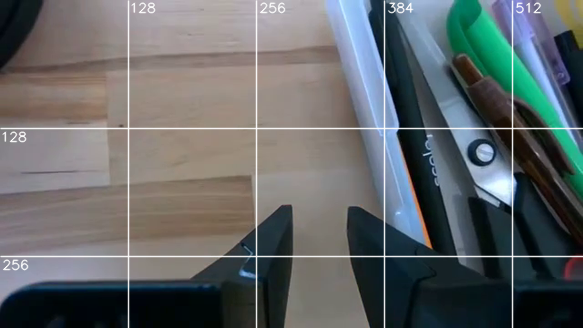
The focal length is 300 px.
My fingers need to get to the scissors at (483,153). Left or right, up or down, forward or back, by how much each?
right by 6.1 centimetres, then up by 2.2 centimetres, then forward by 0.9 centimetres
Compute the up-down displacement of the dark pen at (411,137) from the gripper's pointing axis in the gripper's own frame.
up by 2.9 centimetres
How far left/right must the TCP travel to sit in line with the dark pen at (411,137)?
right by 3.2 centimetres
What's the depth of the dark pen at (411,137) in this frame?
10.6 centimetres
